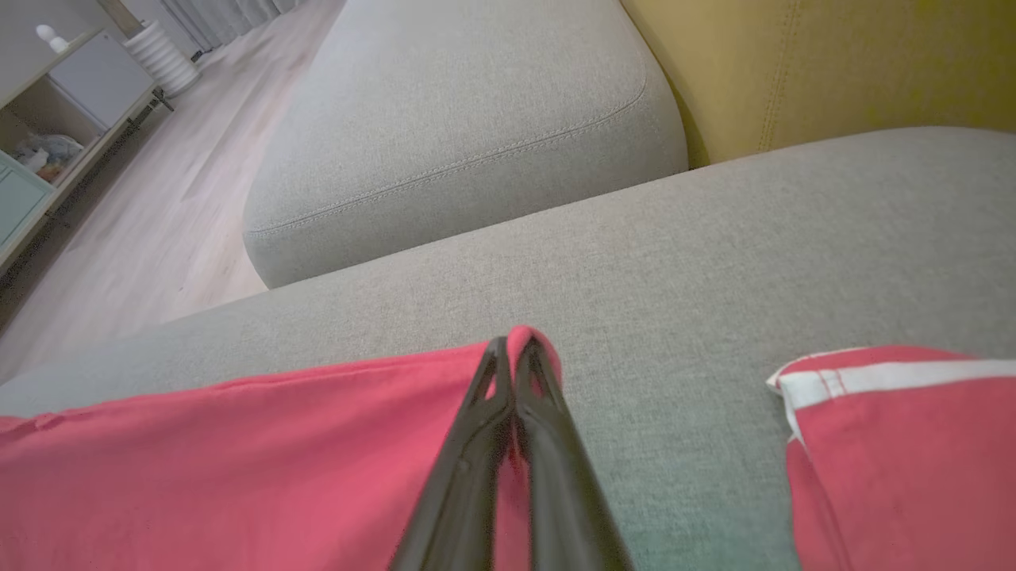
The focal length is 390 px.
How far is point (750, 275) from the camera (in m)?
0.196
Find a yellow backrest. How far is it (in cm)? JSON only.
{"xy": [795, 72], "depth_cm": 29.3}
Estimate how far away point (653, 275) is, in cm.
21.3
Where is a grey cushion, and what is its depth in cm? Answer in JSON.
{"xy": [481, 113], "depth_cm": 40.8}
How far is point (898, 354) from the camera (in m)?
0.128
